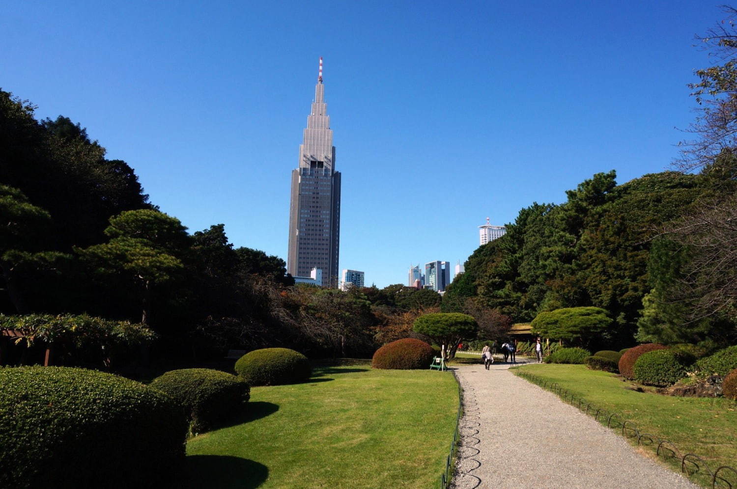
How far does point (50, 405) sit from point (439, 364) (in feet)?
59.6

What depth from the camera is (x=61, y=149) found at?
22516 millimetres

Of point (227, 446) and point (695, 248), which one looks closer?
point (227, 446)

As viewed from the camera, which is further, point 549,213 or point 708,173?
point 549,213

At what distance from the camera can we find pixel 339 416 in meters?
10.8

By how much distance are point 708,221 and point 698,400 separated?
5.94 m

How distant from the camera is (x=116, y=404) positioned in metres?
5.73

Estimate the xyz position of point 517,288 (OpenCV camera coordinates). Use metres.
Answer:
(14.09, 4.20, 43.75)

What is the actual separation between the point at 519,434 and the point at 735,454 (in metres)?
3.40

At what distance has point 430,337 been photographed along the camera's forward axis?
30422 millimetres

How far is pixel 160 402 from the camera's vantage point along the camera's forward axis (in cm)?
639

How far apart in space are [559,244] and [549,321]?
1037cm

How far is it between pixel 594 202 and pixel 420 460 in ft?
117

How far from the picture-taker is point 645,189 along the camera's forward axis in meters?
41.3

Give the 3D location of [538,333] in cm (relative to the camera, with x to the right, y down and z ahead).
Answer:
(1172, 614, 3186)

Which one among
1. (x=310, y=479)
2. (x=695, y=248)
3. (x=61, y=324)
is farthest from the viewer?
(x=695, y=248)

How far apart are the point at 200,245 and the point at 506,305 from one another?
28.2 metres

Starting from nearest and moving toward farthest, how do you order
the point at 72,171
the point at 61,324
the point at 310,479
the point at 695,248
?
1. the point at 310,479
2. the point at 61,324
3. the point at 695,248
4. the point at 72,171

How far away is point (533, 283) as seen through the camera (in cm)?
4172

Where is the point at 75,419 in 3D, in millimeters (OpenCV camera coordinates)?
(-3323, 1984, 5258)

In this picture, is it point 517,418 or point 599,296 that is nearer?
point 517,418

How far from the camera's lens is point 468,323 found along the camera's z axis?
26203 millimetres

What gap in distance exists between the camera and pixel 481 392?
1463 cm
